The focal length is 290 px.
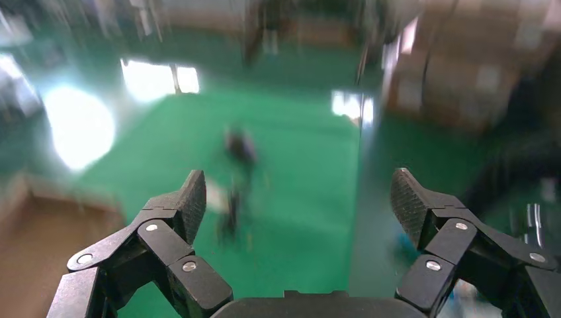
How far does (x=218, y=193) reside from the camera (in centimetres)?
47.2

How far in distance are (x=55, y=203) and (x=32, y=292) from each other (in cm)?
13.2

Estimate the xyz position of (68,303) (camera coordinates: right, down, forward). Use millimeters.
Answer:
(-56, 37, 76)

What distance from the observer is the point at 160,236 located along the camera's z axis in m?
0.102

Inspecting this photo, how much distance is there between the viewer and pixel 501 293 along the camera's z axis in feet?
0.324

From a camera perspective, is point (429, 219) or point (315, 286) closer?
point (429, 219)

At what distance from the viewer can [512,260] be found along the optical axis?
0.094 meters

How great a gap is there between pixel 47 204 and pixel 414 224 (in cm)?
53.9

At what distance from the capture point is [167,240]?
0.100 m

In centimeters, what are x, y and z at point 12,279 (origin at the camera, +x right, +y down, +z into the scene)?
(-36.5, 16.0, 39.0)

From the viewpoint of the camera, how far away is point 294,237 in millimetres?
435

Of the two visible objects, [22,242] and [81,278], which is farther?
[22,242]

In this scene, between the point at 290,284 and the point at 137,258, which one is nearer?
the point at 137,258

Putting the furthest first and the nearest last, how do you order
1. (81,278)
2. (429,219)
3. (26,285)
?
1. (26,285)
2. (429,219)
3. (81,278)

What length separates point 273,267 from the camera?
1.349ft

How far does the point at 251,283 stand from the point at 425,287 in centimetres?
35.6

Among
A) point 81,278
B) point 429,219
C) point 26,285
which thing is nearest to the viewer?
point 81,278

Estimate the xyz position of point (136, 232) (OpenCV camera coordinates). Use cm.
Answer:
(-5.5, 2.6, 10.9)

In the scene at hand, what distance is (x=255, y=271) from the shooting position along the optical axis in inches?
15.97

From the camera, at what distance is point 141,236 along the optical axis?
0.102 m

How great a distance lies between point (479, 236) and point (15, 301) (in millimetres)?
523

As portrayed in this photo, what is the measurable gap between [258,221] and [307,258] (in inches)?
3.65

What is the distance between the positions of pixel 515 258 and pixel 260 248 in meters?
0.362
